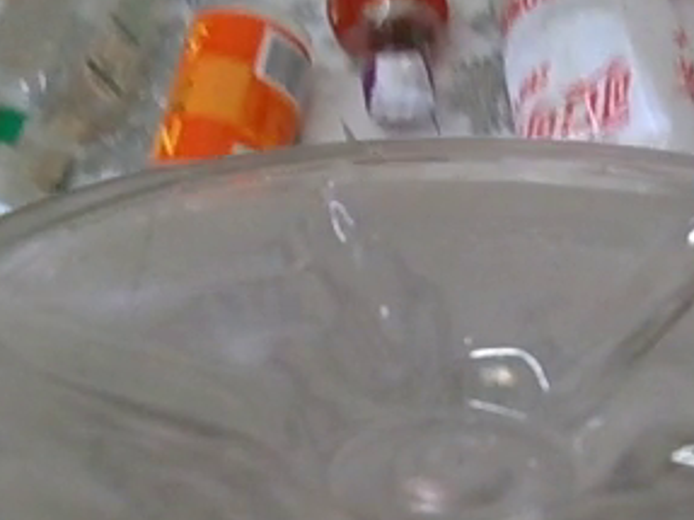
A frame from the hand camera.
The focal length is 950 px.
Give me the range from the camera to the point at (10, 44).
49.3 centimetres
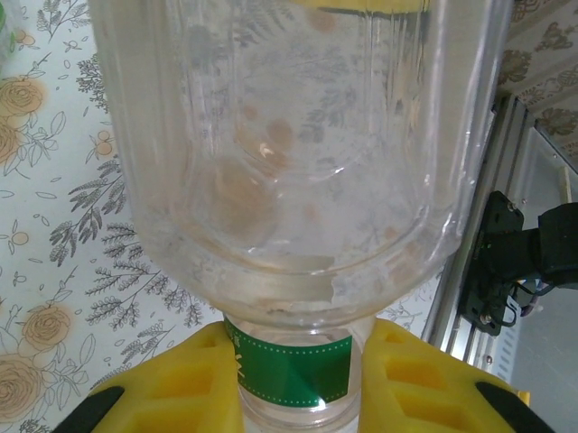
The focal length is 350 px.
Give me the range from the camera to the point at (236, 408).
6.7 centimetres
